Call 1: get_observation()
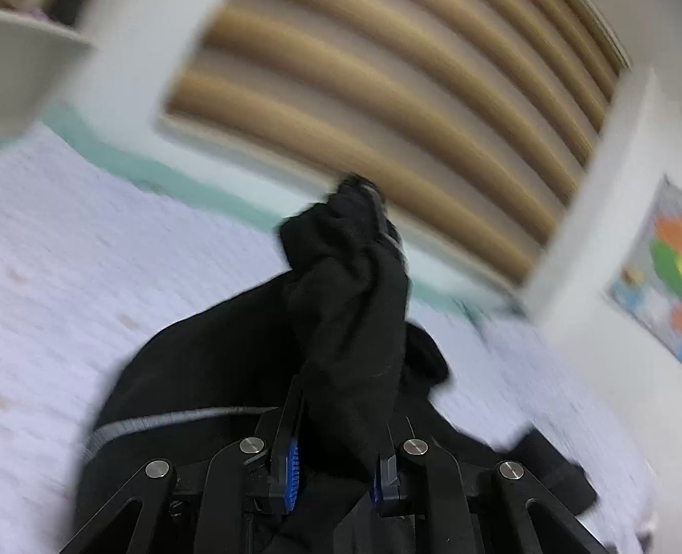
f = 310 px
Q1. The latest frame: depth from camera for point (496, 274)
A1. Somewhere near 44.0 inches.

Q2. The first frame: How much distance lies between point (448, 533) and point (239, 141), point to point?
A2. It's about 34.5 inches.

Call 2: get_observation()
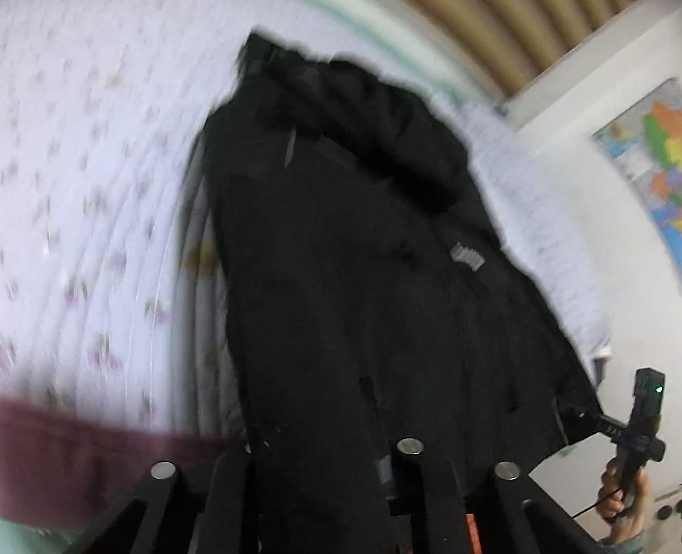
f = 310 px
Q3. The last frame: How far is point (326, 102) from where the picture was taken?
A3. The depth is 11.5 inches.

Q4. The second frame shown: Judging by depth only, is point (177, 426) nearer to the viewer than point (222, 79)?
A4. Yes.

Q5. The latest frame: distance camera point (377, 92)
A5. I'd estimate 12.9 inches.

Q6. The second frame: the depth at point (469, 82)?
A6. Roughly 41.0 inches from the viewpoint.

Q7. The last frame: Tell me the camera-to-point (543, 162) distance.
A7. The depth is 44.4 inches.

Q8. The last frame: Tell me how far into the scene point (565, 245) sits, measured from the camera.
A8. Close to 30.7 inches.

